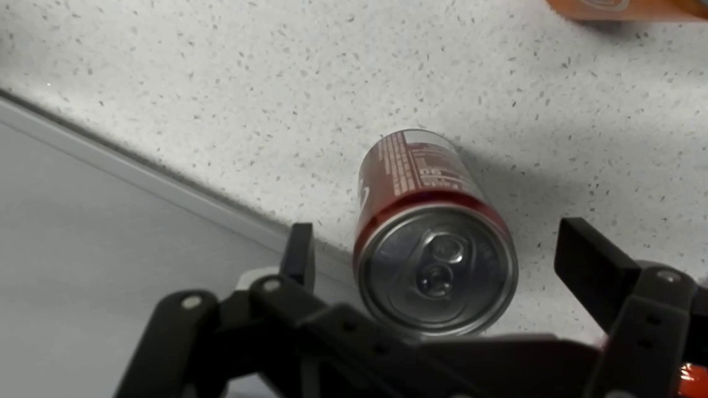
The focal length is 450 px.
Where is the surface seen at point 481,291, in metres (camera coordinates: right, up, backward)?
(0.041, -0.030, -0.147)

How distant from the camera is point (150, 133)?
24.5cm

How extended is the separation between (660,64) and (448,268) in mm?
168

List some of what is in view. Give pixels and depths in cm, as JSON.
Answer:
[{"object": "dark red can", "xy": [427, 198], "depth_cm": 14.0}, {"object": "tray", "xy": [73, 216], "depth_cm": 26.0}]

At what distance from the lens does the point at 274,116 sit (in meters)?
0.238

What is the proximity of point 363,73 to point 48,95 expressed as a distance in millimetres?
168

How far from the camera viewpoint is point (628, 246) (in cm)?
25.7

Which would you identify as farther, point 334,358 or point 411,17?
point 411,17

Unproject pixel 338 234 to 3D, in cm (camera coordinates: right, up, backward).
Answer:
(-0.9, -2.0, -26.1)

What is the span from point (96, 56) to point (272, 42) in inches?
3.62

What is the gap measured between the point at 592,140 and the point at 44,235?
0.312 m

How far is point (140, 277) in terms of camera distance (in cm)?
27.5

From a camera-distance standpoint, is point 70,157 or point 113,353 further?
point 113,353

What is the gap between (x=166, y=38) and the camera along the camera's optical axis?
0.227 metres

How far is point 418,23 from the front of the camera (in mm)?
220

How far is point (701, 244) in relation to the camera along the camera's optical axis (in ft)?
0.839

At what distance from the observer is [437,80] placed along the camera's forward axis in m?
0.229

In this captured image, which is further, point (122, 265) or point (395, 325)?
point (122, 265)
